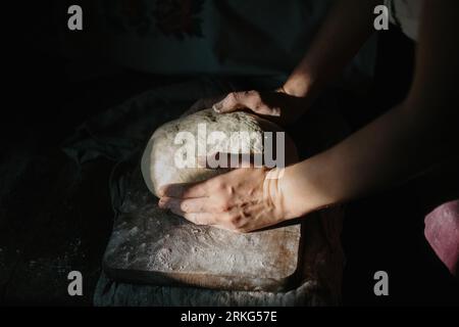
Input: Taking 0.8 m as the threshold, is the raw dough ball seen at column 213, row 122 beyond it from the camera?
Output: Yes.
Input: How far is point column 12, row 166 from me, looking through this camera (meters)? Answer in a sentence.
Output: Measured from the camera, point column 12, row 166 is 1.38 m away.
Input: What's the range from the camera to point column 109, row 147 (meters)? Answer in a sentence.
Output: Looking through the camera, point column 109, row 147 is about 1.37 m away.
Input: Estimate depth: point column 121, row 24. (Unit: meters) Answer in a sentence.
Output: From where the picture was taken, point column 121, row 24 is about 1.51 m away.
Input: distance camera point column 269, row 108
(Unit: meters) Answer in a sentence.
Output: Measured from the camera, point column 269, row 108 is 1.26 m away.
